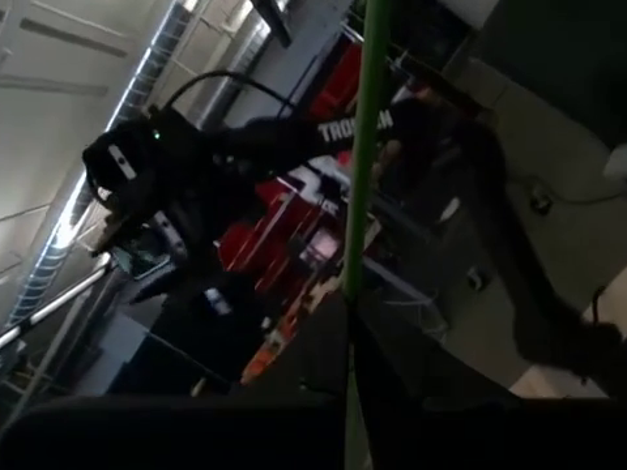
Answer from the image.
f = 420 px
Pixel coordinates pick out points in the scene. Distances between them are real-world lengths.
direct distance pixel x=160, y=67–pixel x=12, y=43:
1.33 metres
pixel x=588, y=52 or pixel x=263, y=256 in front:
pixel x=588, y=52
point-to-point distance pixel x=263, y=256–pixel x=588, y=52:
2.90 metres
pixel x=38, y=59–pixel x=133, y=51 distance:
0.86 metres
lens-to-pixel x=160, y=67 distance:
3.76 metres
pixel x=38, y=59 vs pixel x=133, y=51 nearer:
pixel x=38, y=59
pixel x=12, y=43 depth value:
2.56 metres
